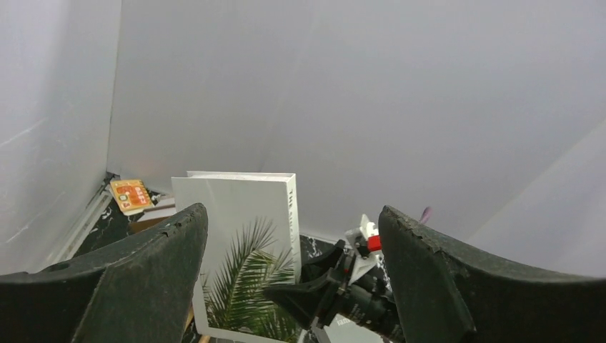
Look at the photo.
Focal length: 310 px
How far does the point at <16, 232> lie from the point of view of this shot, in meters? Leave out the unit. 0.514
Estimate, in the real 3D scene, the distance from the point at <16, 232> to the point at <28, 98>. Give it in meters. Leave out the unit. 0.237
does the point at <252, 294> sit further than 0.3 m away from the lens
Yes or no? Yes.
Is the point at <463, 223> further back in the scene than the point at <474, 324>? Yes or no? Yes.
